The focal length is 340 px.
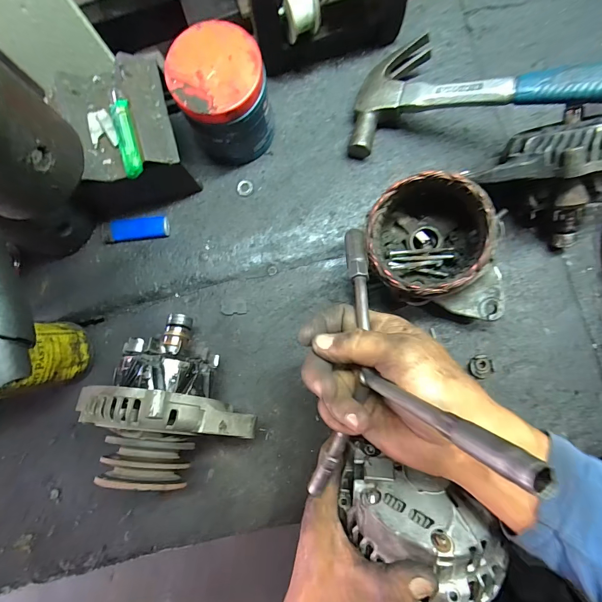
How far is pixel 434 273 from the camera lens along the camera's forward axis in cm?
35.7

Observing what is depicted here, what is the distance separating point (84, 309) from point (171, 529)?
0.277 meters

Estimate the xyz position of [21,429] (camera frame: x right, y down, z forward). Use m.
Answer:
(-0.337, 0.155, 0.416)

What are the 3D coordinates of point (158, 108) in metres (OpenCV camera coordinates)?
(-0.144, -0.195, 0.349)

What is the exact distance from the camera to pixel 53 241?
0.380 metres

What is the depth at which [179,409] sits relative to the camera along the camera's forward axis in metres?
0.291

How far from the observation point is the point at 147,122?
340 mm

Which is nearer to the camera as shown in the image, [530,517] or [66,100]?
[530,517]

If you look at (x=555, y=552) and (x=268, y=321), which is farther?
(x=268, y=321)

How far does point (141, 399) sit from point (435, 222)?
0.326m

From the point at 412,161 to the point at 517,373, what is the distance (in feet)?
0.884

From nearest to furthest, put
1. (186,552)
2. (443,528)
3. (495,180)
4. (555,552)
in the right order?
1. (555,552)
2. (443,528)
3. (495,180)
4. (186,552)

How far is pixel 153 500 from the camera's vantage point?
40.2 cm

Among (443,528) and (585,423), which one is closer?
(443,528)

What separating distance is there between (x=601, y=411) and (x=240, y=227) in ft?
1.461

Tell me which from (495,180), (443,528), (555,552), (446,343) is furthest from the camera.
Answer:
(446,343)

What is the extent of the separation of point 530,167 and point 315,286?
0.781ft

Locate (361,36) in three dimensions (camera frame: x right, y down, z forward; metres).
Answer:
(0.073, -0.317, 0.413)

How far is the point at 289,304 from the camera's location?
1.319ft

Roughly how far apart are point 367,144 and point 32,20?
1.592 feet

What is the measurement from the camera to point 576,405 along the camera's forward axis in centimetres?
37.1

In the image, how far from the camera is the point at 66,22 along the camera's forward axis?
475mm

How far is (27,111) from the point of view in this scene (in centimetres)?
21.8
